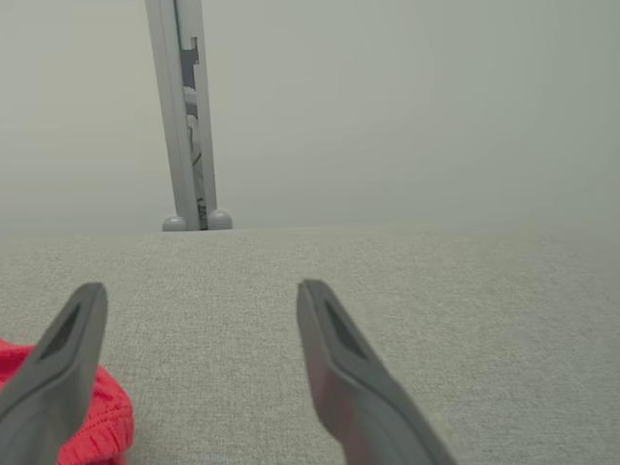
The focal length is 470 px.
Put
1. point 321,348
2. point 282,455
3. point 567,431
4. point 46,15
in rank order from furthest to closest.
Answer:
point 46,15 > point 567,431 > point 282,455 > point 321,348

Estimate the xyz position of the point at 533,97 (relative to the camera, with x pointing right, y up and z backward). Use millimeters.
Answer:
(294, 181, -732)

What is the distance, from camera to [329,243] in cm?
43.5

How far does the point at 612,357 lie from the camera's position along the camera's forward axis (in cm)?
32.1

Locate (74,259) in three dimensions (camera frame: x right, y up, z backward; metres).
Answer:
(-0.208, -0.024, -0.389)

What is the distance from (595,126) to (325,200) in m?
0.378

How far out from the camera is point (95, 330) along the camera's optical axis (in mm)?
87

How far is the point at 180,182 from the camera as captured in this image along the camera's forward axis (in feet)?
2.381

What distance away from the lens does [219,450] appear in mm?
229

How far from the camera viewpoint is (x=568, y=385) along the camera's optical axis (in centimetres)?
29.5

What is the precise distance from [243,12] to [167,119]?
0.176 meters

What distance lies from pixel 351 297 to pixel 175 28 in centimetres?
46.8

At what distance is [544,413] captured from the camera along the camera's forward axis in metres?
0.275

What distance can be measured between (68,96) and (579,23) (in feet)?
2.228

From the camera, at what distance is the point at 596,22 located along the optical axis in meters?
0.693

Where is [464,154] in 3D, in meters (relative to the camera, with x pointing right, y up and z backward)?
(0.216, 0.112, -0.762)

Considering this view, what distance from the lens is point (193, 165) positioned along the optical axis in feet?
2.375

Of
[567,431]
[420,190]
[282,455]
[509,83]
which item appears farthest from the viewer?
[420,190]

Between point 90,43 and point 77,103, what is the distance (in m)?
0.086

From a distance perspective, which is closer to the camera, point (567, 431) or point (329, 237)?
point (567, 431)

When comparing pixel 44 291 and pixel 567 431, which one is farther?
pixel 44 291

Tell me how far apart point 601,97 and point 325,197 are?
385mm

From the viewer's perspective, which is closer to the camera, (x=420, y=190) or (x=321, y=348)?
(x=321, y=348)
